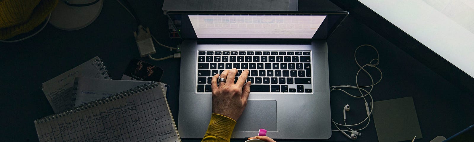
Input: What depth does the camera see the laptop keyboard at?
Options: 107.4 inches | 57.4 inches | 30.7 inches | 16.4 inches
Output: 30.7 inches
Input: Determine whether the handwritten note seen at column 100, row 88 is positioned at a distance of less than 20 inches from the camera.
Options: Yes | No
Output: No
Input: Camera distance of the silver laptop?
Options: 30.8 inches | 18.9 inches
Output: 30.8 inches
